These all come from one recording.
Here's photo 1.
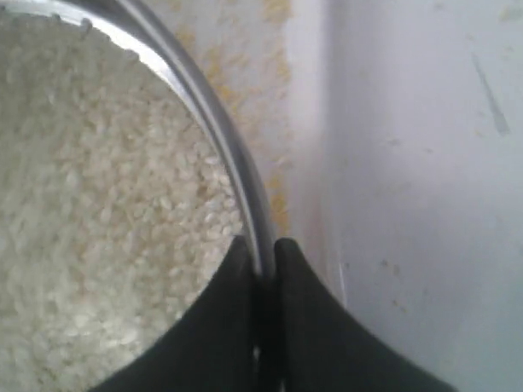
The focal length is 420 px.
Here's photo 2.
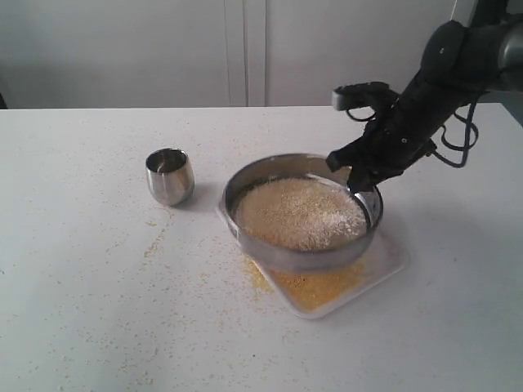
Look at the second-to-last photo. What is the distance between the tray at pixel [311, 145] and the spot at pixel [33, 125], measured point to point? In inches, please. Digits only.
4.2
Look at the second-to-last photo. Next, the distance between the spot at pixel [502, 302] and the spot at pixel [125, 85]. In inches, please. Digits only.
6.7
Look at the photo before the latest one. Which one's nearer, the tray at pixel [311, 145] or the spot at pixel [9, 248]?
spot at pixel [9, 248]
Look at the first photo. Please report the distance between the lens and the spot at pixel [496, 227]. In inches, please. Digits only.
7.0
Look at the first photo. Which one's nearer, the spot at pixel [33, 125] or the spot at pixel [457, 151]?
spot at pixel [33, 125]
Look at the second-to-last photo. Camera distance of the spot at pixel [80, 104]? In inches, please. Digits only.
5.6
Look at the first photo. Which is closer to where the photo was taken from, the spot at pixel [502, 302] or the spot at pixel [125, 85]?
spot at pixel [125, 85]
